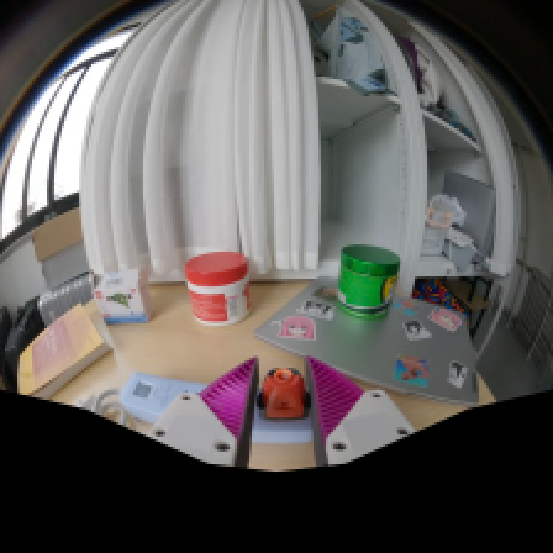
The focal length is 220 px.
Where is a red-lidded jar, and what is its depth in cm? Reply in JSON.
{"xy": [220, 280], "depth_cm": 28.0}
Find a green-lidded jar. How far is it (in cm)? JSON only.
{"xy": [366, 272], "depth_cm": 26.7}
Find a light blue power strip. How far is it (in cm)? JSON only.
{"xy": [144, 396], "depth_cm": 14.8}
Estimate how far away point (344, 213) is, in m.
0.838
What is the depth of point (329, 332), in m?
0.268
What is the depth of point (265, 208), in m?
0.333
